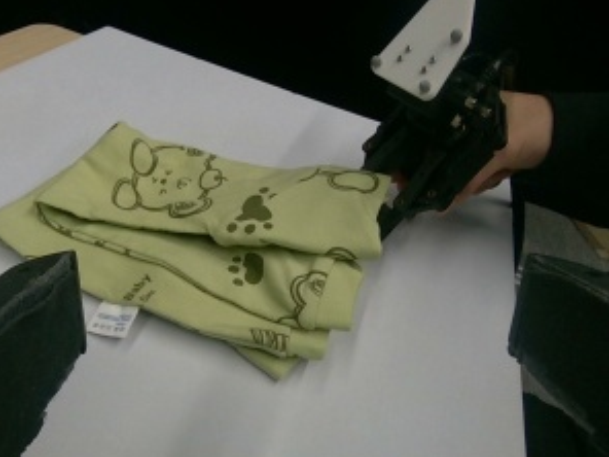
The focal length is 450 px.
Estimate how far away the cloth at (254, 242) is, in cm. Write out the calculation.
Actual size ≈ 21.5 cm
Edge pixels: (77, 161), (357, 290)
Apparent size = sqrt((357 - 77)^2 + (290 - 161)^2) = 308 px
Depth = focal length * actual size / apparent size = 450 * 21.5 / 308 = 31.4 cm
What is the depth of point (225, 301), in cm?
26.9
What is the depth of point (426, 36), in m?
0.256
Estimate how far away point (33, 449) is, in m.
0.205
